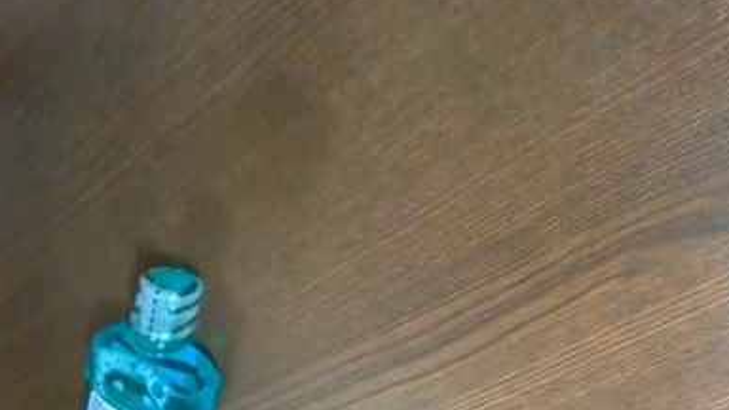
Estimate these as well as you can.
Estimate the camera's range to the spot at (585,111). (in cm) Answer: 25.6 centimetres.
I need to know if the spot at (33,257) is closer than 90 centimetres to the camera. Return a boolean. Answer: True
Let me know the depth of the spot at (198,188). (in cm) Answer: 34.0 centimetres.
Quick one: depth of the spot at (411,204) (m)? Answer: 0.294 metres.
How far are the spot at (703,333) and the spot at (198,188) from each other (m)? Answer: 0.259 metres.
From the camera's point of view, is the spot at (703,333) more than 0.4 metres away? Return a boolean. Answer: False
